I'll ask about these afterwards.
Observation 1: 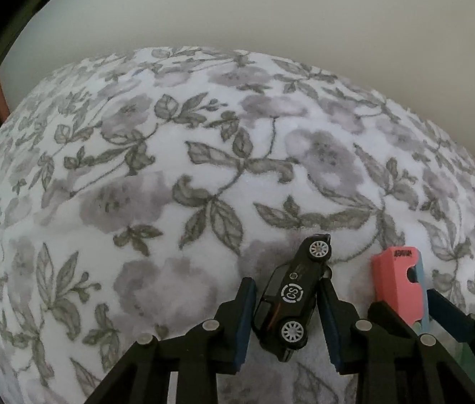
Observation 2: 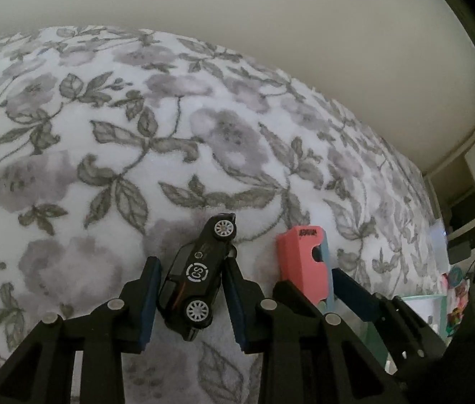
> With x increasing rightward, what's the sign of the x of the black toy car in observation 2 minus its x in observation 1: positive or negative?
Negative.
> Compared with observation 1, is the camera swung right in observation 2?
Yes.
